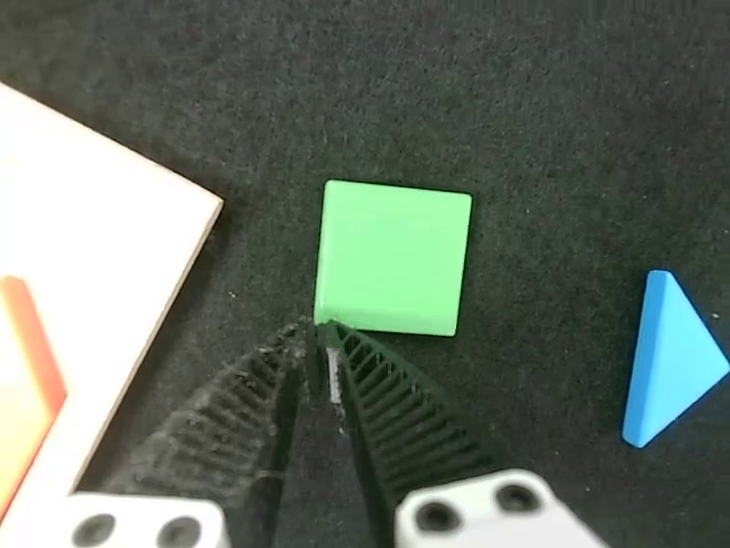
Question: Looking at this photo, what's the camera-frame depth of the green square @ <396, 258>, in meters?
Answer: 0.128 m.

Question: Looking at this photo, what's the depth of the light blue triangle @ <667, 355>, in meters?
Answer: 0.138 m.

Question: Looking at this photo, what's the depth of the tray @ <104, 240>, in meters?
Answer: 0.126 m.

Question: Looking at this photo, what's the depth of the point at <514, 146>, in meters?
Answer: 0.135 m.

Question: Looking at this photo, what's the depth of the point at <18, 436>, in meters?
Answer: 0.129 m.

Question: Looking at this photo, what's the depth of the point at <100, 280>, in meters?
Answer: 0.127 m.

